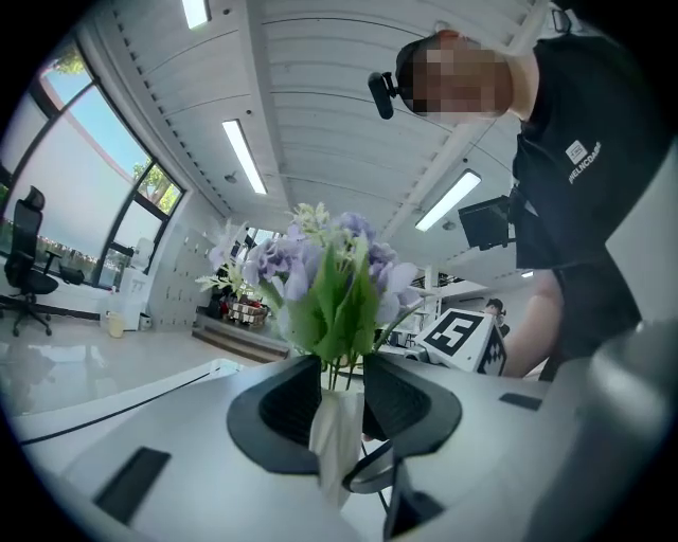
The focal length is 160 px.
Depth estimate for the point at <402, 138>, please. Somewhere near 1.297 meters.
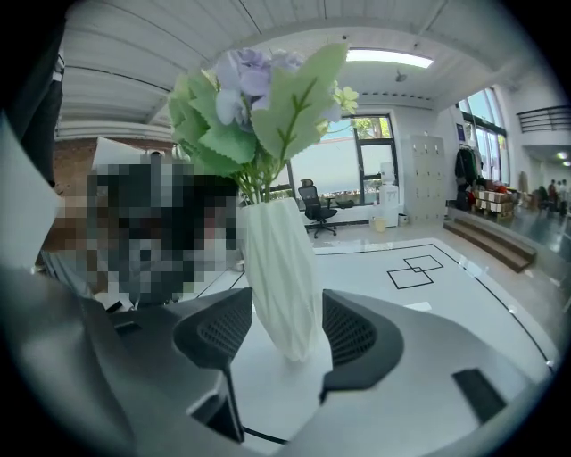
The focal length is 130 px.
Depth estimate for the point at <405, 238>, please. Somewhere near 1.834 meters.
